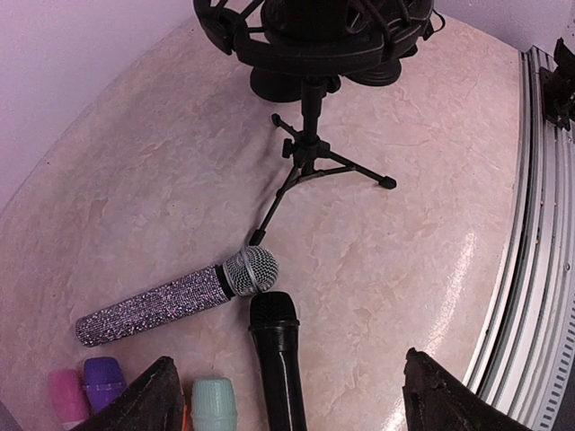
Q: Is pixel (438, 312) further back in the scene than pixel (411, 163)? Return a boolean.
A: False
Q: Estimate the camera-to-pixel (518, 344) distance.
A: 0.293m
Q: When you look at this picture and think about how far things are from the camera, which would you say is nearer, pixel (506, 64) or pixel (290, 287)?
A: Pixel (290, 287)
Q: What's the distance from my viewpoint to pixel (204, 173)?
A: 0.406m
